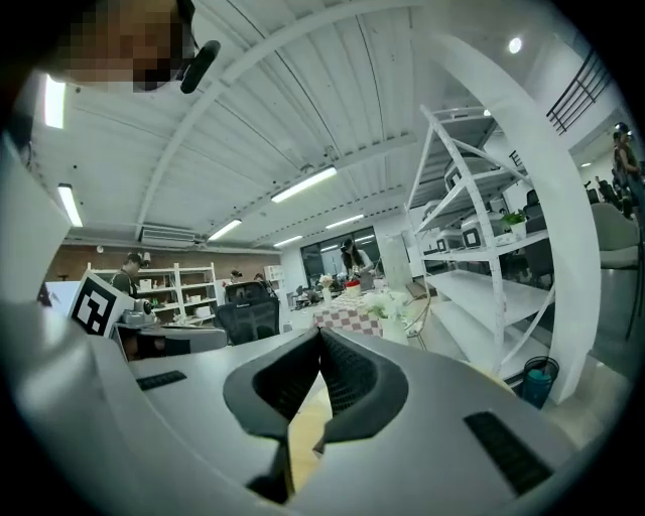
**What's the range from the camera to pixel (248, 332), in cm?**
109.9 centimeters from the camera.

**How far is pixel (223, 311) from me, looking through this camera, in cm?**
101.2 centimeters, roughly.

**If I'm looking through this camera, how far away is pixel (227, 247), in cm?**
It's roughly 458.9 centimeters from the lens.

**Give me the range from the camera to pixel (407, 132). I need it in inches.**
72.7 inches, roughly.

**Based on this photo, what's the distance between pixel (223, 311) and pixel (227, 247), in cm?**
Straight line: 436.6 centimeters.

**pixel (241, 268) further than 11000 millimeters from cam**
No

